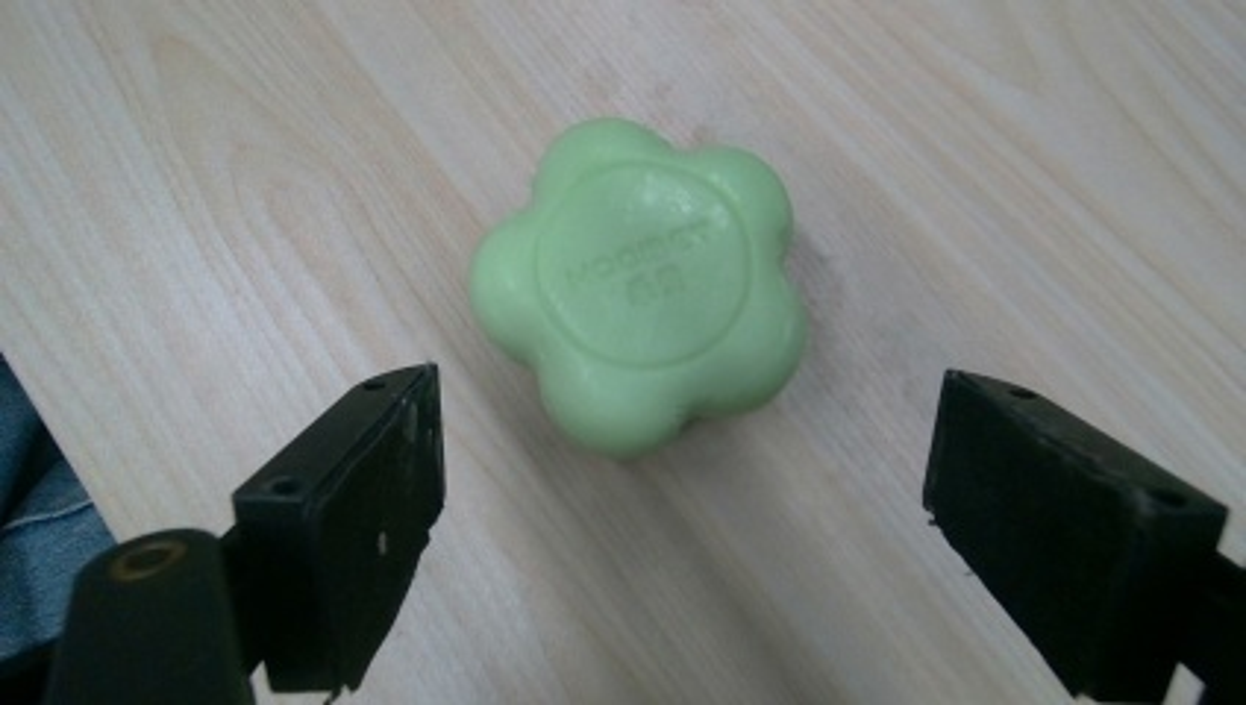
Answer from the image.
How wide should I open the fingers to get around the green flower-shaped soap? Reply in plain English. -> Around 6.1cm, I'd say.
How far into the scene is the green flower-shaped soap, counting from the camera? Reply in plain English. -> I'd say 11.5cm.
